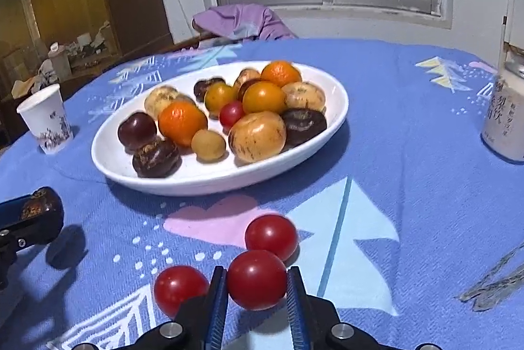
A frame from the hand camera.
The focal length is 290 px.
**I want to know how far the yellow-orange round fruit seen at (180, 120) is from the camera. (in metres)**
0.241 metres

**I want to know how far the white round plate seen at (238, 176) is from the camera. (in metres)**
0.186 metres

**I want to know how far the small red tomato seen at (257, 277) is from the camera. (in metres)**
0.117 metres

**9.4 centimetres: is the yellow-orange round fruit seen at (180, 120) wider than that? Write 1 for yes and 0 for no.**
0

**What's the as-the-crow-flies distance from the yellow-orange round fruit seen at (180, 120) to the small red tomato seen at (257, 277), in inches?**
6.8 inches

